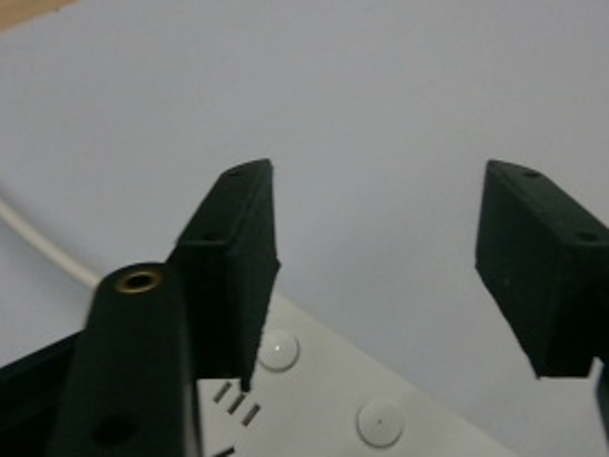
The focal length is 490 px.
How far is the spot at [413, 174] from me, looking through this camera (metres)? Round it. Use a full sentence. The camera's distance to the spot at [413, 174] comes out to 0.24 meters.
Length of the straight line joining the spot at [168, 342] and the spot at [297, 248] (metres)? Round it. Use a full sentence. The Euclidean distance from the spot at [168, 342] to the spot at [297, 248] measures 0.16 meters.
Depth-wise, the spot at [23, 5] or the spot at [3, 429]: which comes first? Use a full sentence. From the camera's viewpoint, the closer of the spot at [23, 5] and the spot at [3, 429] is the spot at [3, 429].
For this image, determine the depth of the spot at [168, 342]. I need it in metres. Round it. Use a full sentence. Relative to the camera, the spot at [168, 342] sits at a depth of 0.07 meters.
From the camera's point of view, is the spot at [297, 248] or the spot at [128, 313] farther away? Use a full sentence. Of the spot at [128, 313] and the spot at [297, 248], the one with the larger depth is the spot at [297, 248].
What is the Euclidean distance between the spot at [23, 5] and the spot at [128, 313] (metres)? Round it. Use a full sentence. Taking depth into account, the spot at [23, 5] and the spot at [128, 313] are 0.39 meters apart.
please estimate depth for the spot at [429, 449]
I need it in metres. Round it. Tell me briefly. The scene depth at the spot at [429, 449] is 0.15 meters.
